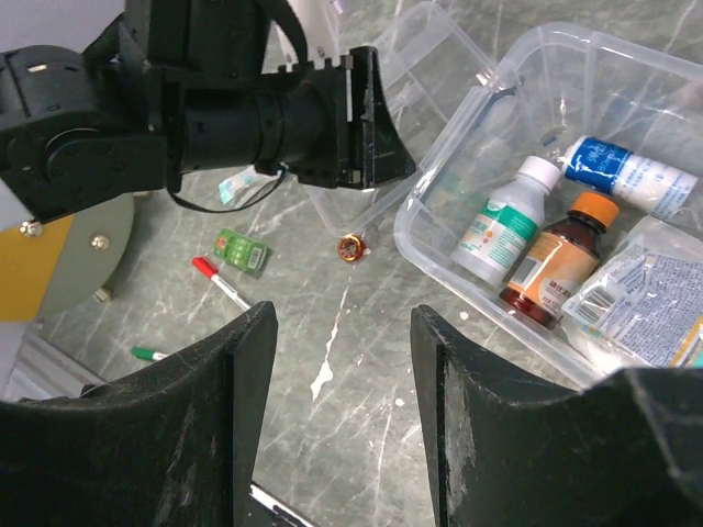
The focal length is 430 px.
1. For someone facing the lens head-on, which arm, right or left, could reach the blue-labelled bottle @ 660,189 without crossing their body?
Left.
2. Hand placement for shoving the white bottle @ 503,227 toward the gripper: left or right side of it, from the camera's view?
Right.
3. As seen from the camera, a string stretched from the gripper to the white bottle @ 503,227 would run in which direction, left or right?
Right.
